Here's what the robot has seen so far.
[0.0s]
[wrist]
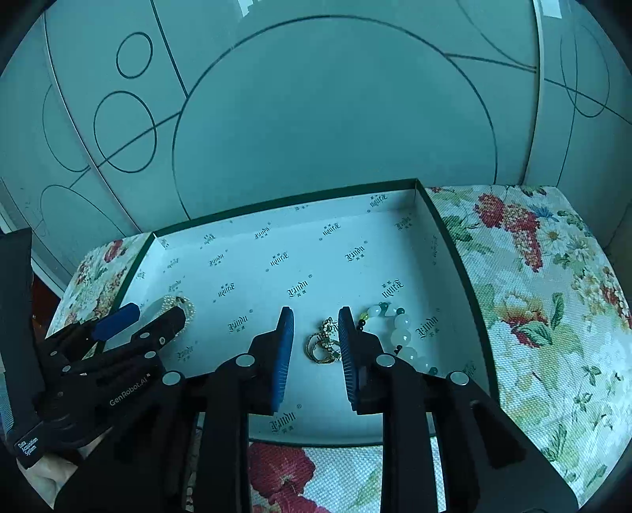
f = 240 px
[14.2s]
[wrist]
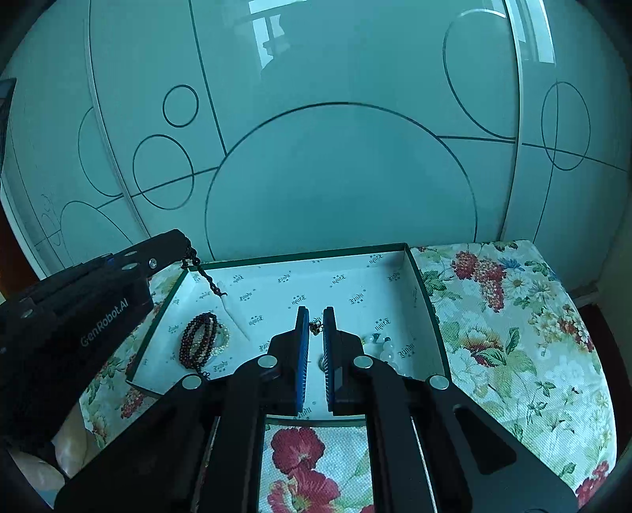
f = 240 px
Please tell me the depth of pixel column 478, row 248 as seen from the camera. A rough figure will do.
32cm
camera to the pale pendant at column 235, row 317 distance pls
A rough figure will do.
30cm
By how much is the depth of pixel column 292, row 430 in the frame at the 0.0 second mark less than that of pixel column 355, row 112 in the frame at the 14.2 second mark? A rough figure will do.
15cm
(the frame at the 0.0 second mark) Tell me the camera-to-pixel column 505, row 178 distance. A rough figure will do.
28cm
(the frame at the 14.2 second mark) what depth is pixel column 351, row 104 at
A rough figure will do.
27cm
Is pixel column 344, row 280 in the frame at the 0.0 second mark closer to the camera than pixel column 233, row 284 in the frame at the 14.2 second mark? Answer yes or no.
Yes
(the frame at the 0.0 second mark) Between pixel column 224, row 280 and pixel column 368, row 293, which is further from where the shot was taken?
Pixel column 224, row 280
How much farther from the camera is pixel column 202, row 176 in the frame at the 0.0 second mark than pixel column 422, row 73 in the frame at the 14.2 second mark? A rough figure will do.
9cm
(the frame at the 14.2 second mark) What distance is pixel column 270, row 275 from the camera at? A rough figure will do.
34cm
